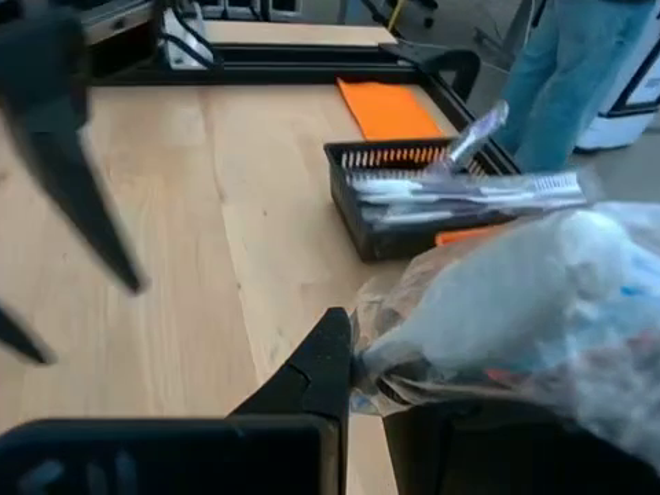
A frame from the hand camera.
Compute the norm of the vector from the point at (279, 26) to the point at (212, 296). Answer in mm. 478
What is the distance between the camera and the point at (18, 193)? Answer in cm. 36.3
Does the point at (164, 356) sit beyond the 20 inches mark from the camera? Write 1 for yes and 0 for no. 0
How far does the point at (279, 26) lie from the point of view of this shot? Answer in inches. 25.4
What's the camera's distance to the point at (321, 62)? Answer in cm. 60.1
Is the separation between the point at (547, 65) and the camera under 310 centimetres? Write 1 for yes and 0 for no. 1
